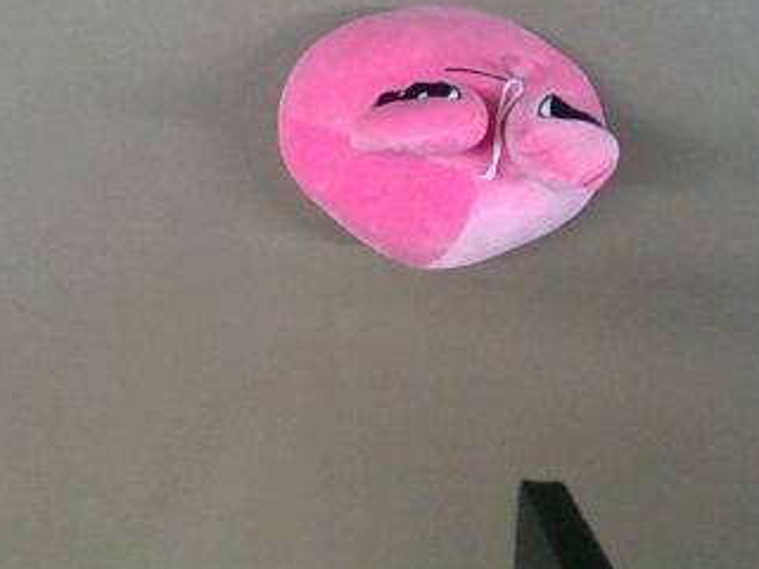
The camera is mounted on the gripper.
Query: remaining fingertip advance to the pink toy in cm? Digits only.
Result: 24.8
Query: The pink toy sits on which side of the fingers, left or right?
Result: right
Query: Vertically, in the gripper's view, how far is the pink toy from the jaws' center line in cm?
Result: up by 6.7
